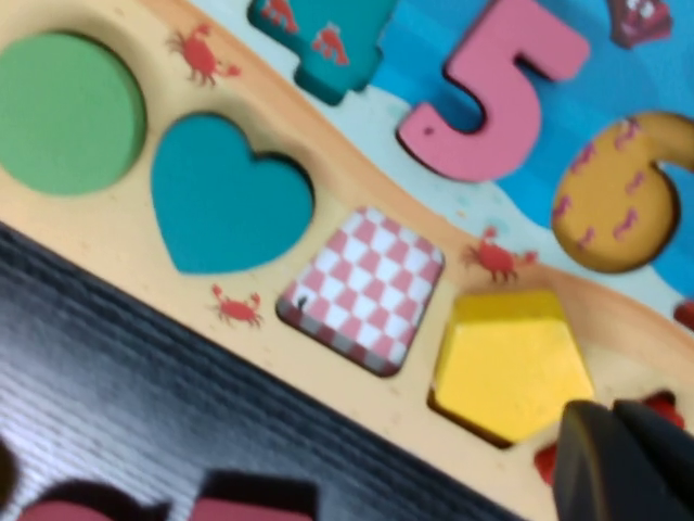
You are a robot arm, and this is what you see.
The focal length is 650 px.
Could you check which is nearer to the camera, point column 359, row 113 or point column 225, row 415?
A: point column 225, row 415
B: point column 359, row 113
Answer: B
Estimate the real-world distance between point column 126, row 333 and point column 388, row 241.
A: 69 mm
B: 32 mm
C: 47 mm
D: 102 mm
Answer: A
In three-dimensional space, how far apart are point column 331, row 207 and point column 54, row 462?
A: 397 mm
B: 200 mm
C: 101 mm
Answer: C
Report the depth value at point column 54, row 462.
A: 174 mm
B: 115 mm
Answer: A
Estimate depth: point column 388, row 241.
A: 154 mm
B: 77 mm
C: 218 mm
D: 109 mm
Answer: A
